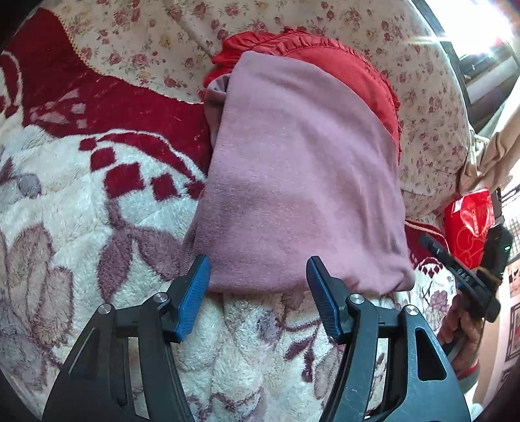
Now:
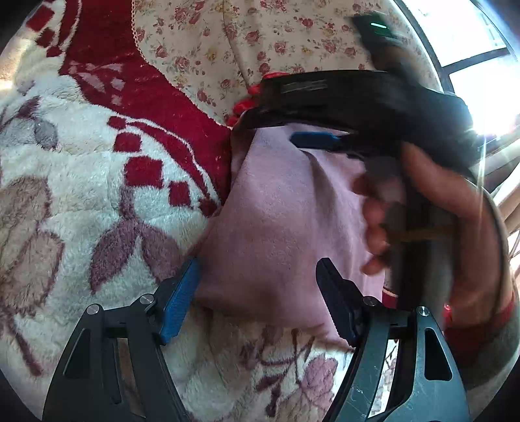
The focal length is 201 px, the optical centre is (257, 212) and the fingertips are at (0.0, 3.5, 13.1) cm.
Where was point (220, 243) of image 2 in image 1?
[211, 225]
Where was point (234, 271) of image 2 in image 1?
[232, 250]
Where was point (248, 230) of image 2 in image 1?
[236, 204]
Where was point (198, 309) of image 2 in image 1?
[208, 295]
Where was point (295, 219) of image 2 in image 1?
[285, 179]
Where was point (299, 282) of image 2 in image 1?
[305, 242]
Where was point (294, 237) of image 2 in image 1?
[287, 198]
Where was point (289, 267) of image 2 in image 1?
[288, 230]
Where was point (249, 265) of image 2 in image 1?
[246, 240]
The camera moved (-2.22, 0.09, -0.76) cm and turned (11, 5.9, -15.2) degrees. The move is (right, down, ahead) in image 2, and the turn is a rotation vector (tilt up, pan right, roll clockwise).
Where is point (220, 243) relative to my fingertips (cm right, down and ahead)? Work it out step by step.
Same point in image 1: (211, 225)
Lens distortion: small
With the camera's turn undone = (211, 225) rotated by (-11, -5.9, 15.2) degrees = (180, 249)
Parallax in x = 180 - 220 = -40 px
Pixels from centre = 180 - 257 = -77 px
Depth = (focal length * move right - pixels from centre * move ahead) / parallax = (201 * (-2.22) - (-77) * (-0.76)) / (-40) = (-446.22 - 58.52) / (-40) = -504.74 / (-40) = 12.6 cm
Right of the camera = (x - centre x) * depth / focal length = (220 - 257) * 12.6 / 201 = -2.3 cm
Down from the camera = (y - centre y) * depth / focal length = (243 - 212) * 12.6 / 201 = 1.9 cm
From the fingertips = (right, down, depth) - fingertips = (-2.3, 1.9, 12.6) - (0.0, 3.5, 13.1) = (-2.3, -1.6, -0.5) cm
Would the fingertips close on that exact spot? maybe
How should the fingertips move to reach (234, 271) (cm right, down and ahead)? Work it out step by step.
Same point in image 1: (232, 250)
Lens distortion: small
With the camera's turn undone = (232, 250) rotated by (-11, -5.9, 15.2) degrees = (194, 281)
Parallax in x = 194 - 234 = -40 px
Pixels from centre = 194 - 257 = -63 px
Depth = (focal length * move right - pixels from centre * move ahead) / parallax = (201 * (-2.22) - (-63) * (-0.76)) / (-40) = (-446.22 - 47.88) / (-40) = -494.1 / (-40) = 12.4 cm
Right of the camera = (x - centre x) * depth / focal length = (234 - 257) * 12.4 / 201 = -1.4 cm
Down from the camera = (y - centre y) * depth / focal length = (271 - 212) * 12.4 / 201 = 3.6 cm
From the fingertips = (right, down, depth) - fingertips = (-1.4, 3.6, 12.4) - (0.0, 3.5, 13.1) = (-1.4, 0.1, -0.7) cm
Would the fingertips close on that exact spot? yes
